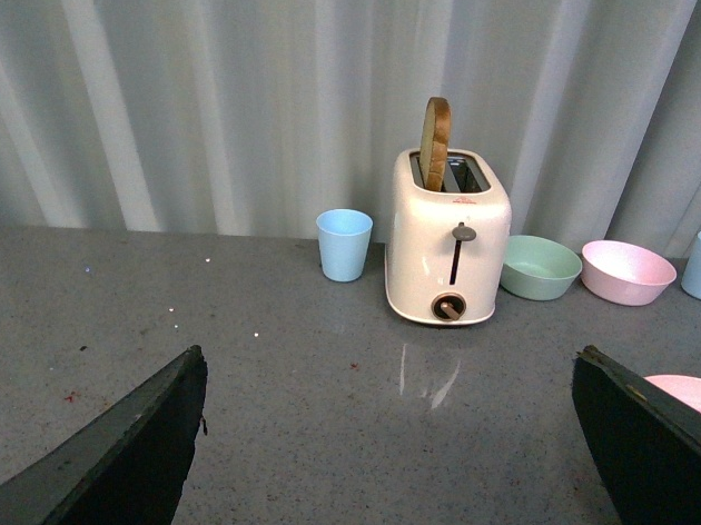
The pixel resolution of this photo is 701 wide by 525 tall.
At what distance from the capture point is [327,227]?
64.8cm

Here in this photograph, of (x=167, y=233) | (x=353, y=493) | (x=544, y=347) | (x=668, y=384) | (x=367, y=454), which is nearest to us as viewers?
(x=353, y=493)

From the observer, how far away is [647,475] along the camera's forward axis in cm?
7.7

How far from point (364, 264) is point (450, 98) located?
0.26 m

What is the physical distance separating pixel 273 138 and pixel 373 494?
509 mm

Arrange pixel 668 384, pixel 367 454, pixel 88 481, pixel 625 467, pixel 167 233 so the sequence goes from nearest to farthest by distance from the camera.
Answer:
pixel 88 481 → pixel 625 467 → pixel 367 454 → pixel 668 384 → pixel 167 233

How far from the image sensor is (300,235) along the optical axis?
2.429 ft

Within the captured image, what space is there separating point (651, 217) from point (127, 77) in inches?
31.65

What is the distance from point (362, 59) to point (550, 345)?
1.468ft

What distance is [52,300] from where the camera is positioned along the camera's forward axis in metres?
0.57

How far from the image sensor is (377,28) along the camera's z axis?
1.955 ft

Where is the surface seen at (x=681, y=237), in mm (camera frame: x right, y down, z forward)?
(535, -40, 715)

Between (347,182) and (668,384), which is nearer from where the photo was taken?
(668,384)

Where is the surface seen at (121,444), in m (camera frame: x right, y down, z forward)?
(-0.035, 0.028, 0.067)

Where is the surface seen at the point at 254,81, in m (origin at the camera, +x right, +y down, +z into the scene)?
(-0.137, -0.257, 0.631)

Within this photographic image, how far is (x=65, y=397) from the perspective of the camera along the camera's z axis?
434mm

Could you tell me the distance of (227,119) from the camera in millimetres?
633

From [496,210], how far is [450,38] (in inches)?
10.22

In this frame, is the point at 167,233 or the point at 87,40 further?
the point at 167,233

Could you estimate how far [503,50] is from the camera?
60.5 centimetres

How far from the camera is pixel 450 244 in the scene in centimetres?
48.2

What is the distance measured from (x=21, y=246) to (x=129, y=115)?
10.86 inches

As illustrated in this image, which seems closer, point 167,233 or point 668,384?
point 668,384
